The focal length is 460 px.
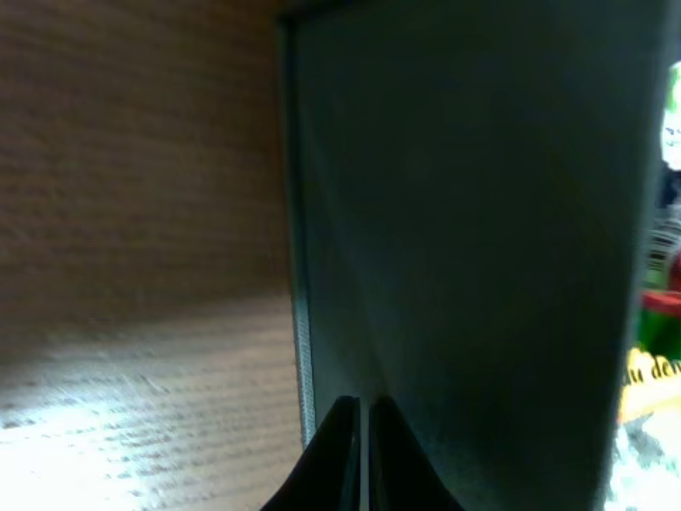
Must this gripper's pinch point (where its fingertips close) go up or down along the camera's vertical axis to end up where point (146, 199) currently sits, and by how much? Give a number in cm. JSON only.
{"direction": "up", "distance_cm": 4.5}

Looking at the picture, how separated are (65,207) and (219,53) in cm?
4.3

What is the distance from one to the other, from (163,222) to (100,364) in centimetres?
3.3

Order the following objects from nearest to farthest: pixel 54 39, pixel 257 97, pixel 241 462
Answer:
pixel 54 39 < pixel 257 97 < pixel 241 462

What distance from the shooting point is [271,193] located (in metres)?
0.110

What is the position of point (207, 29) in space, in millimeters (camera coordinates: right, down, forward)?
(-27, -46, 94)

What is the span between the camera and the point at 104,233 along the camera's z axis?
93mm

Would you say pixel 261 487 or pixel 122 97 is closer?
pixel 122 97

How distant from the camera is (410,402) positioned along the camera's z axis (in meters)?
0.095

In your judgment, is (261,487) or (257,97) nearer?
(257,97)

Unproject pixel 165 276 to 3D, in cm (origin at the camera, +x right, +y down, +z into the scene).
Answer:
(-3.8, 0.4, 10.2)

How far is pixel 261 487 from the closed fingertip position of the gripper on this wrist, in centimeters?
5.2

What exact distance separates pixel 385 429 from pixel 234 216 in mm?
58

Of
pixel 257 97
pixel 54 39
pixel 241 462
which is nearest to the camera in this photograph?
pixel 54 39

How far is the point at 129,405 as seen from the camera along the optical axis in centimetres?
10.4

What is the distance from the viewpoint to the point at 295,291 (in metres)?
0.120

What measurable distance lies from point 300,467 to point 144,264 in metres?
0.057

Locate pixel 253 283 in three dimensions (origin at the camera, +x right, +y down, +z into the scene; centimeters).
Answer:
(-2.1, 0.7, 11.3)

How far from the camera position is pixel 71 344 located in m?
0.095

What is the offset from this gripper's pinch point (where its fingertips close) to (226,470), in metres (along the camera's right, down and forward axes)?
(-0.033, 0.022, 0.026)

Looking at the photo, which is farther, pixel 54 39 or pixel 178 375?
pixel 178 375

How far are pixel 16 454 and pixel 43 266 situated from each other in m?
0.039

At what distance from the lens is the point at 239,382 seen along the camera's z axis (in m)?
0.117

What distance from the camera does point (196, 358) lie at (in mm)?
110

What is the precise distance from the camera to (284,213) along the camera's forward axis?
0.372 feet

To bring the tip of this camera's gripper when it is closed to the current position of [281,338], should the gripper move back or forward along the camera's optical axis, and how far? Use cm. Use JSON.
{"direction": "forward", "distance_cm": 2.6}

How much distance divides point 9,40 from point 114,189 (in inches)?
1.13
